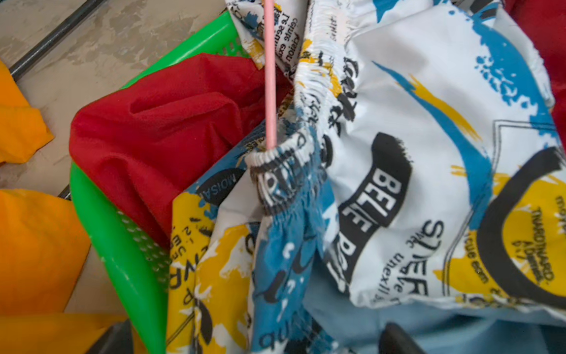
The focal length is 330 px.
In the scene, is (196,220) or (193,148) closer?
(196,220)

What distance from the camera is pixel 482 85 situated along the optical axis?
155mm

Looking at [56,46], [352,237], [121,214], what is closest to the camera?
[352,237]

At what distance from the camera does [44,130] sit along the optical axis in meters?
0.303

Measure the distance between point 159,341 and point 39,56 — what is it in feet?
1.128

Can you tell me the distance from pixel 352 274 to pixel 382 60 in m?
0.096

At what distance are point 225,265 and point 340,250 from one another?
1.99 inches

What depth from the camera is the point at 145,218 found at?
19.7cm

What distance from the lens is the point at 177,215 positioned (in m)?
0.169

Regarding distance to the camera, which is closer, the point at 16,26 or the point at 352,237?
the point at 352,237

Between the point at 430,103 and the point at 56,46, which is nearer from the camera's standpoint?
the point at 430,103

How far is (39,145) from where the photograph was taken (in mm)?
305

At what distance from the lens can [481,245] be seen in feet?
0.462

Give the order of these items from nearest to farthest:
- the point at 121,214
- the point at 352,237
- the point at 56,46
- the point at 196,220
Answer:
the point at 352,237 < the point at 196,220 < the point at 121,214 < the point at 56,46

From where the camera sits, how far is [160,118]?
0.207 metres

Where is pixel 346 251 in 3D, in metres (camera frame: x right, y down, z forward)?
(0.025, 0.027, 0.144)

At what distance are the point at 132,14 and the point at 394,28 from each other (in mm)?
324

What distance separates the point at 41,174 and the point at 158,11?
206 mm

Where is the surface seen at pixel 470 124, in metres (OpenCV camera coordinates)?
(0.081, -0.023, 0.150)

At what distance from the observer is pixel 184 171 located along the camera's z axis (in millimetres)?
214

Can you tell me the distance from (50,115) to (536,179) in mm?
389

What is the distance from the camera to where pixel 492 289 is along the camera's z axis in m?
0.133

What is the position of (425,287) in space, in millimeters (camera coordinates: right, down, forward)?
(53, 38, 138)
